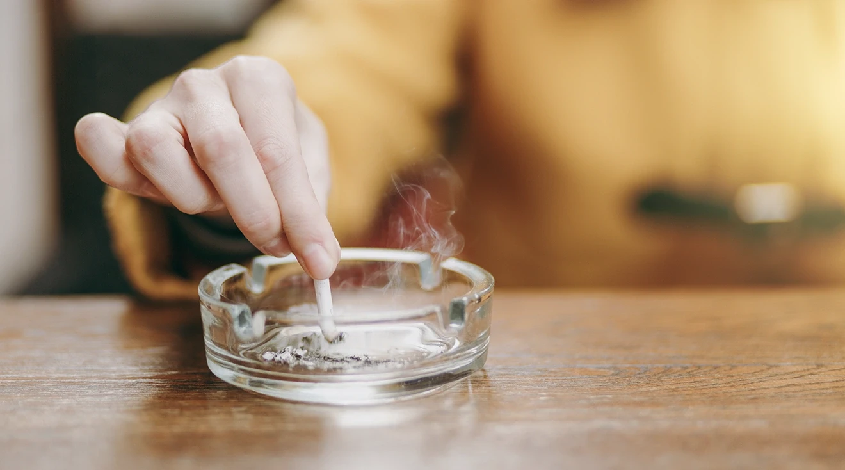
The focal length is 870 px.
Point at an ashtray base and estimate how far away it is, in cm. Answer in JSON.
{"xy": [351, 387], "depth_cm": 28.2}
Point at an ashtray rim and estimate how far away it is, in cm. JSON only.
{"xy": [347, 255], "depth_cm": 38.2}
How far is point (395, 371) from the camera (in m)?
0.284
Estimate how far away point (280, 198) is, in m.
0.317
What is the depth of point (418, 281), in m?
0.378
